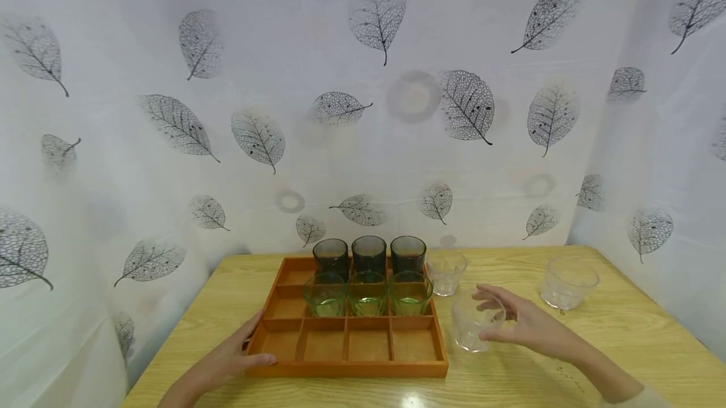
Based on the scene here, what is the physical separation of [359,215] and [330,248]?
0.119m

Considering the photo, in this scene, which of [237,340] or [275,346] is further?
[275,346]

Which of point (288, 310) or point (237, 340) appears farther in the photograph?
point (288, 310)

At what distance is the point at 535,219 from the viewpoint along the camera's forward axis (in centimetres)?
65.7

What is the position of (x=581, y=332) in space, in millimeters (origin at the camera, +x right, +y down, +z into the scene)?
(407, 266, 501)

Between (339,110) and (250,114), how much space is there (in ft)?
0.567

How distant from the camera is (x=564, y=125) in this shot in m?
0.533

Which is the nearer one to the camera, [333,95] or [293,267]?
[333,95]

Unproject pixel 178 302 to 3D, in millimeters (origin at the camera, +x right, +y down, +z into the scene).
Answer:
(-408, 241, 591)

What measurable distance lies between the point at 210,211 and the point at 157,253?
0.155 metres

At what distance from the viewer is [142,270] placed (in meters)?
0.540

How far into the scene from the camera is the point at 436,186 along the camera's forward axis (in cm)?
61.8

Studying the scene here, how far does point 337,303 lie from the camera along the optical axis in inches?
20.40

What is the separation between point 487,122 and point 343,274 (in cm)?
46.2

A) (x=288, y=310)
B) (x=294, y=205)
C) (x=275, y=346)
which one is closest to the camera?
(x=275, y=346)

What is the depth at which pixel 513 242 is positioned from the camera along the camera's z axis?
693 mm

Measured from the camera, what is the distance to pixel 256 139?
1.813 ft

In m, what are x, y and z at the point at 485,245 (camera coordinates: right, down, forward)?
(0.322, 0.121, 0.708)

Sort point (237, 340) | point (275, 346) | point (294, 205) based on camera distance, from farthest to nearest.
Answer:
point (294, 205) > point (275, 346) > point (237, 340)

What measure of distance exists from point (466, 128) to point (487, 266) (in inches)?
15.06

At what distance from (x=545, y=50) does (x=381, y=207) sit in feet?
1.463

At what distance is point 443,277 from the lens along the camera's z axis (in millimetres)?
627

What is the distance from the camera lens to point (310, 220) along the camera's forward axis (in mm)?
691
